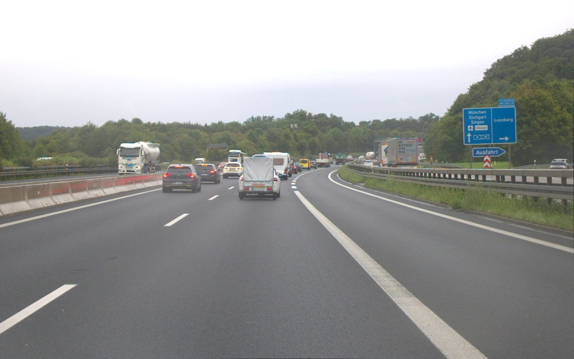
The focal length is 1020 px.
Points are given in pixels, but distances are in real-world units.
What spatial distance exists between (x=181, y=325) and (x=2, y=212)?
1882 cm

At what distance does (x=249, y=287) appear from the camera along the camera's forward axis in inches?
493

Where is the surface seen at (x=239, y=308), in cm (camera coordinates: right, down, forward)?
(-48, 139, 1079)

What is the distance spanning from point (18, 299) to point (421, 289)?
476cm

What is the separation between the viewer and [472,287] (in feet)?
42.4

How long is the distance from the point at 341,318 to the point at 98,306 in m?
2.72

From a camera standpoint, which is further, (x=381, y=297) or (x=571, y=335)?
(x=381, y=297)

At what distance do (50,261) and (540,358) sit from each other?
31.4 feet

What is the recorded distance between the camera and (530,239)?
2068cm

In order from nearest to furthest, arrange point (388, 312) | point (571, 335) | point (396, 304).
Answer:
point (571, 335), point (388, 312), point (396, 304)

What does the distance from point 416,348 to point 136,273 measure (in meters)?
6.58

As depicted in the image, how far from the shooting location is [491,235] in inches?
862

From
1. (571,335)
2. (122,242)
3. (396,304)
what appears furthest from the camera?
(122,242)

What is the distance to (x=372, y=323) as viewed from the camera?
980cm

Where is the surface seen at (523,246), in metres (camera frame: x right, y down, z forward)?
(4.45, 1.31, 19.11)

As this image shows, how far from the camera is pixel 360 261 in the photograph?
15.9 meters

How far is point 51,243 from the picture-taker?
758 inches

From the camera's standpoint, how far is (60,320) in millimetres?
9926

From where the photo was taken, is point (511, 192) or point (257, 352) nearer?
point (257, 352)

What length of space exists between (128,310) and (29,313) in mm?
995

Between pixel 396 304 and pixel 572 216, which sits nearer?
pixel 396 304

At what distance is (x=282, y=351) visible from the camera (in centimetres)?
828

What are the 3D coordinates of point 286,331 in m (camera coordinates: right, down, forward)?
(0.01, 1.40, 9.29)
